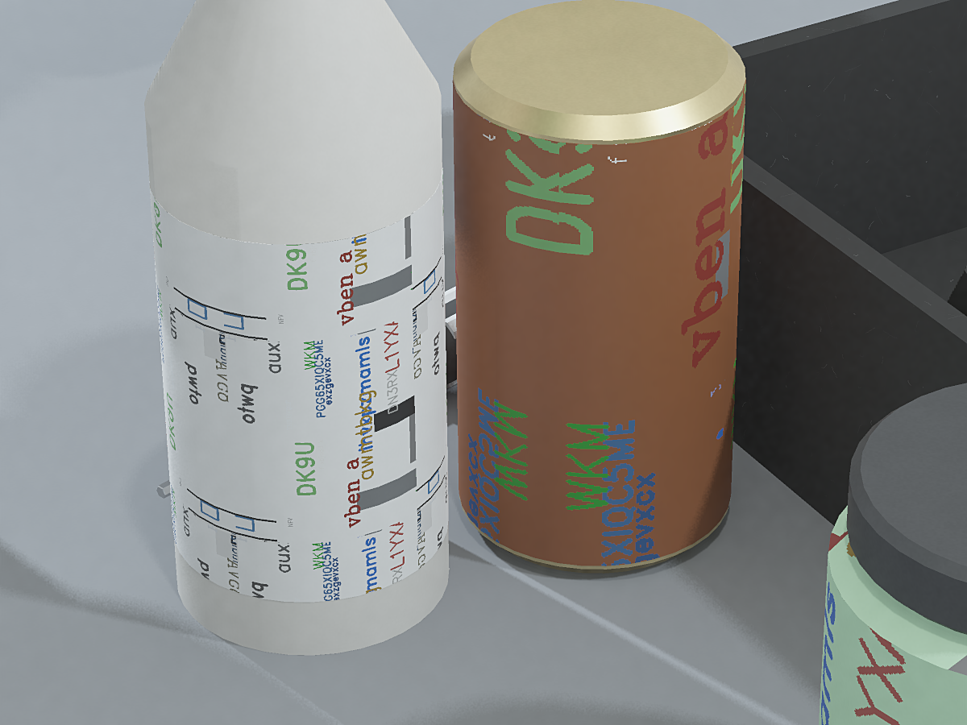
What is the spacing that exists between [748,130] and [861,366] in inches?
4.36

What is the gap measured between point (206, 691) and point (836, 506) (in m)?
0.16

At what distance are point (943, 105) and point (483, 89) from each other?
0.660ft

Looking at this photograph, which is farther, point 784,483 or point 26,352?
point 26,352

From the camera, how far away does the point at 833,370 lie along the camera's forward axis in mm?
800

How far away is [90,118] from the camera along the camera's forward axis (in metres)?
1.00

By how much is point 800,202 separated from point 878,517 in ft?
0.60

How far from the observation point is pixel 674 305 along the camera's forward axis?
30.13 inches

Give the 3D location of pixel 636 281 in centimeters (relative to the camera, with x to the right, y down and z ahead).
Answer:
(3.4, -1.8, 75.8)

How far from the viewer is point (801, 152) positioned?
89.2cm

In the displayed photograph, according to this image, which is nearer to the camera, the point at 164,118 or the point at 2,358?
the point at 164,118

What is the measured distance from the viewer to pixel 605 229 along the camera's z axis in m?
0.75

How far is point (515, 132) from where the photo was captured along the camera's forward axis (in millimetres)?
744

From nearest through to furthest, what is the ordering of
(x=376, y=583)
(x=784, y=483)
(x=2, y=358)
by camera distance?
(x=376, y=583)
(x=784, y=483)
(x=2, y=358)

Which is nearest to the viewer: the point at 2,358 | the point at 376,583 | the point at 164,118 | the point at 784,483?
the point at 164,118

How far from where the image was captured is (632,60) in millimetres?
762

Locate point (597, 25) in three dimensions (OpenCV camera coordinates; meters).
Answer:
(0.026, -0.077, 0.777)

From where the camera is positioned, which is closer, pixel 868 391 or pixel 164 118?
pixel 164 118

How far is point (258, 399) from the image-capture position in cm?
74.2

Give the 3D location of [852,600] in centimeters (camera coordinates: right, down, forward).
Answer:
(6.9, 4.5, 64.0)

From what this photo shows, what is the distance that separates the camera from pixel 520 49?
767mm

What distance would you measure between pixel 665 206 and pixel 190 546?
0.442ft

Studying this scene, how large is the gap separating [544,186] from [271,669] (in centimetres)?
12.8
